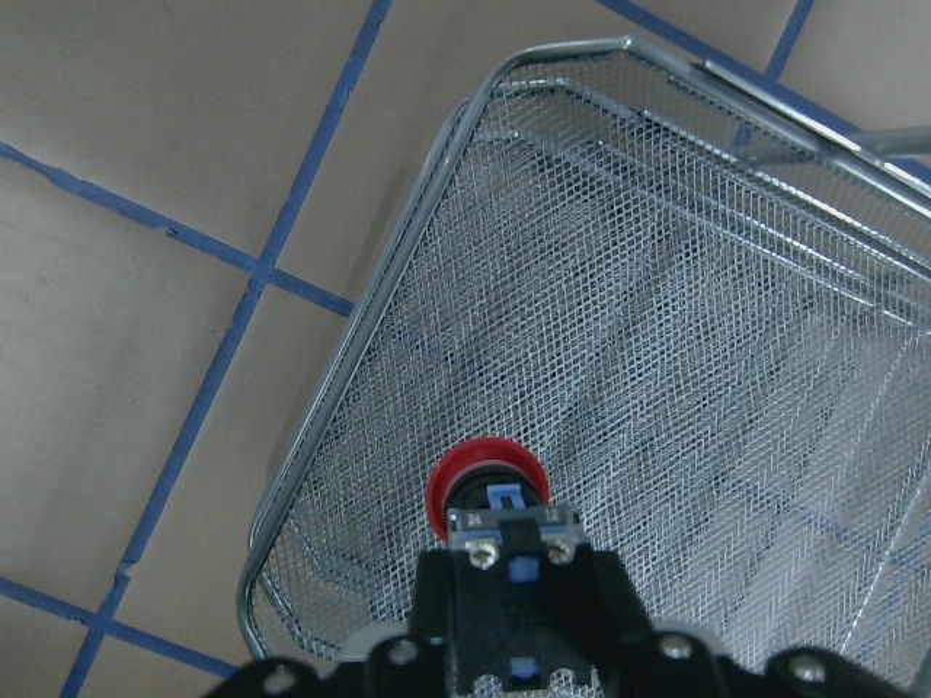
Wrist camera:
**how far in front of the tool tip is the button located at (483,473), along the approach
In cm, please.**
4.4

